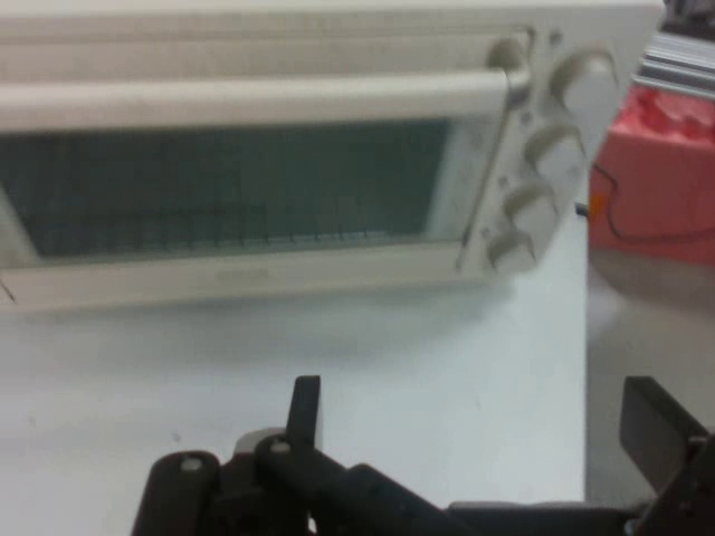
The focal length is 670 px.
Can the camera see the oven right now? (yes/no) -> Yes.
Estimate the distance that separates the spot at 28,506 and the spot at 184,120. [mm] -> About 333 millimeters.
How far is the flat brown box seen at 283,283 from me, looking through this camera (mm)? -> Not in this picture.
